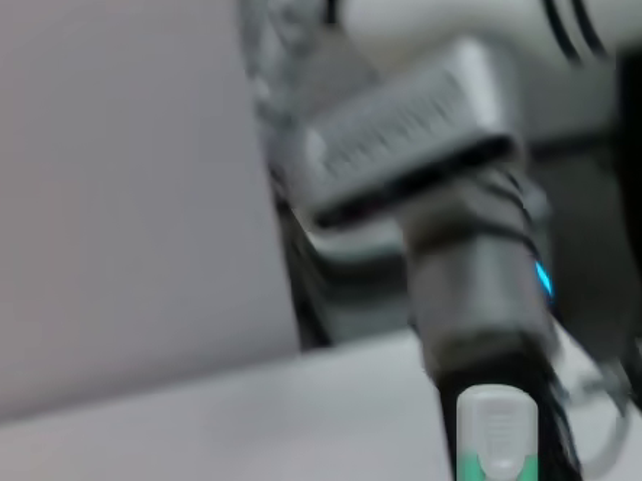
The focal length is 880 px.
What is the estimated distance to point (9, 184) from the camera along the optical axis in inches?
25.20

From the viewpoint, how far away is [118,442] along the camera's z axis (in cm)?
63.6

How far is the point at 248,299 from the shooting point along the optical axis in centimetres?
72.4

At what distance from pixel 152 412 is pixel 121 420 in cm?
2.4

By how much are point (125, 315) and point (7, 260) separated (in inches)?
3.94

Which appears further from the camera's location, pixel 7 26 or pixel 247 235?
pixel 247 235

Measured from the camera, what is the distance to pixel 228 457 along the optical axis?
1.981ft

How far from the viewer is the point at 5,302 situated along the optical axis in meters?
0.67

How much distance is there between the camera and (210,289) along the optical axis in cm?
71.1

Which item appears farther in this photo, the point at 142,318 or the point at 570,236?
the point at 570,236

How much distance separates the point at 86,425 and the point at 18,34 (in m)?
0.29

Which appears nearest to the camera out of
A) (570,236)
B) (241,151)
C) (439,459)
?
(439,459)

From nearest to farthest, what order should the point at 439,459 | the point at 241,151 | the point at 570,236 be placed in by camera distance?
the point at 439,459, the point at 241,151, the point at 570,236

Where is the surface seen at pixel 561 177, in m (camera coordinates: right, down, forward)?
(0.815, -0.215, 3.053)

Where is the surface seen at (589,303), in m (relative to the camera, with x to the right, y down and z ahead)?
(0.681, 0.161, 2.295)

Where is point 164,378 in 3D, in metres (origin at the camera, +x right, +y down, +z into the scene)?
(-0.129, 0.115, 0.726)

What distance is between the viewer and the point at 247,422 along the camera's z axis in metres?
0.64

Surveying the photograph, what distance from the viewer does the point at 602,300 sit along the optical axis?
7.559ft

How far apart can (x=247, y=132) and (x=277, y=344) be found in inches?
7.32

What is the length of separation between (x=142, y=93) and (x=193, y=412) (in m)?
0.24

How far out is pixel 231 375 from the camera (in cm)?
69.3

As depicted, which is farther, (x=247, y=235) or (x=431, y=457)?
(x=247, y=235)

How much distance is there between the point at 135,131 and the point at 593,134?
2848 mm
